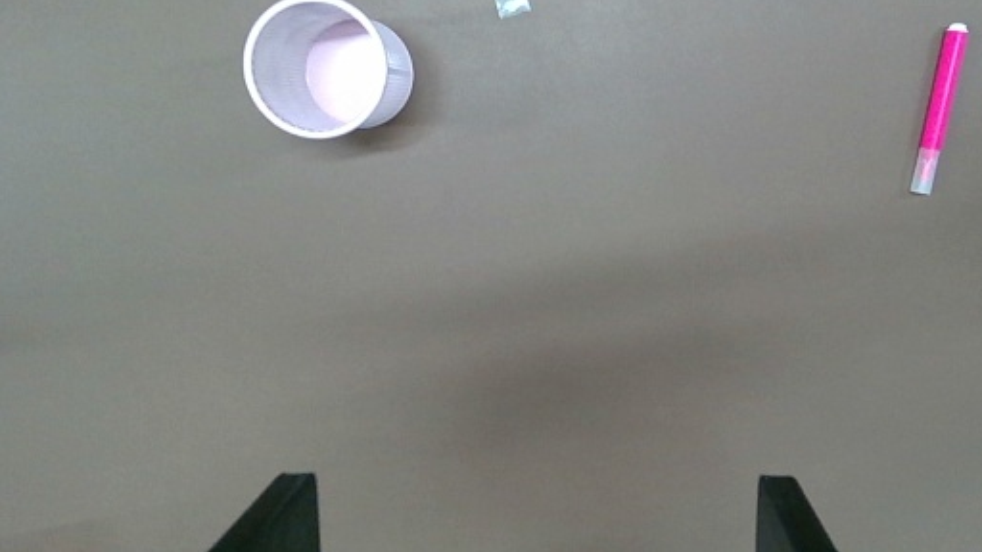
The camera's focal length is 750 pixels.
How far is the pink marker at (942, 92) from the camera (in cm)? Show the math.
Physical span ≈ 13.1 cm
Opposite edges: (919, 194), (958, 24)
Span in pixels = √((958 - 919)² + (194 - 24)²) = 174 px
Depth = focal length × physical span / span in pixels = 750 × 13.1 / 174 = 56.5 cm
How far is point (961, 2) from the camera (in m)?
0.56
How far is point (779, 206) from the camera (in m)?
0.58
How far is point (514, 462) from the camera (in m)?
0.61
